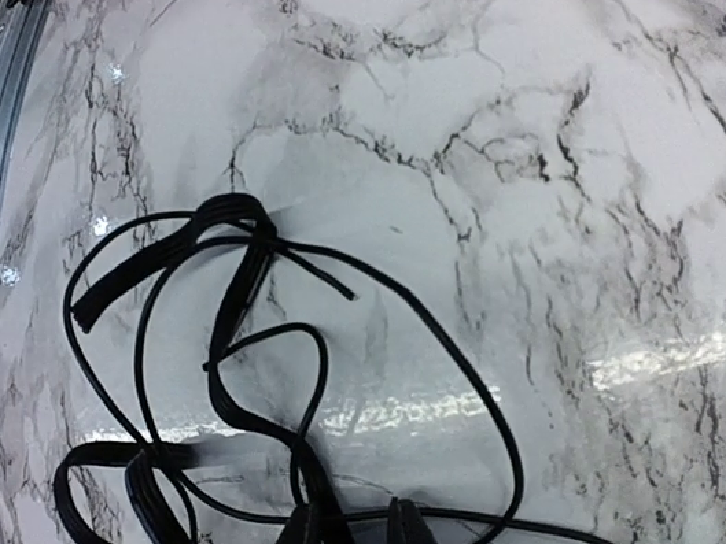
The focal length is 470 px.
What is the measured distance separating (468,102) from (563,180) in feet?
0.10

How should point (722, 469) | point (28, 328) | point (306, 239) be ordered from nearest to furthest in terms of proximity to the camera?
point (722, 469) < point (306, 239) < point (28, 328)

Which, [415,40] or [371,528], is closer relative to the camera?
[371,528]

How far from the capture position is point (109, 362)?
5.37 inches

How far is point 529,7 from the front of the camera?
110mm

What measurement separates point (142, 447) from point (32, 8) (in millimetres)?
343

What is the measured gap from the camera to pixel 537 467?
0.09 meters

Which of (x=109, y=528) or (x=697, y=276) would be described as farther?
(x=109, y=528)

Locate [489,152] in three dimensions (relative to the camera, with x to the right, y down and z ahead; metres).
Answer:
(0.029, -0.028, 0.105)

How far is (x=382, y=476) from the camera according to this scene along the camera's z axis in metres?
0.10

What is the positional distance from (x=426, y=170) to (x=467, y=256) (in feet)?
0.08

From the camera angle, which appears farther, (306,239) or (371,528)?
(306,239)

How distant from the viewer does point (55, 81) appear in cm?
19.8

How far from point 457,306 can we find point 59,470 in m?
0.10

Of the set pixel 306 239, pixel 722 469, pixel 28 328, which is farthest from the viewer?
pixel 28 328

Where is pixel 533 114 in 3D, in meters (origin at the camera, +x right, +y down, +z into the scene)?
(0.040, -0.037, 0.103)

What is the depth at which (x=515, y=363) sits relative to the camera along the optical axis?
0.09 m

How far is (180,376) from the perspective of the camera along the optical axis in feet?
0.41

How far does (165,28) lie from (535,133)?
0.504ft

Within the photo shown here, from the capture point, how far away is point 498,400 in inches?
3.67

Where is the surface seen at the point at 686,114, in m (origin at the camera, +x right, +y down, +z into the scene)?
(0.076, -0.037, 0.089)

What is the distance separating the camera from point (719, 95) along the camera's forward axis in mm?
87

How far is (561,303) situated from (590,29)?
7.2 centimetres
